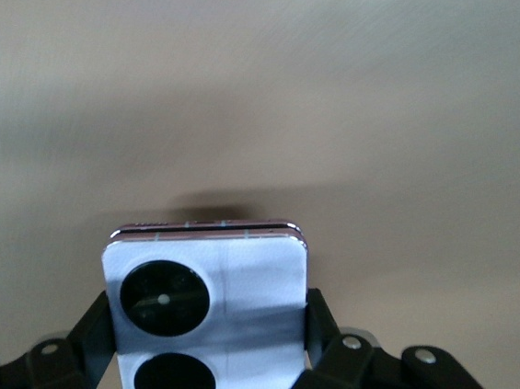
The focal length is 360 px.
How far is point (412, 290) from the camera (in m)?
0.187
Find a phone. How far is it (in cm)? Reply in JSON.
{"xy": [207, 296], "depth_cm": 12.4}
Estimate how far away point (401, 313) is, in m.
0.190
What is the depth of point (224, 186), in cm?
16.7
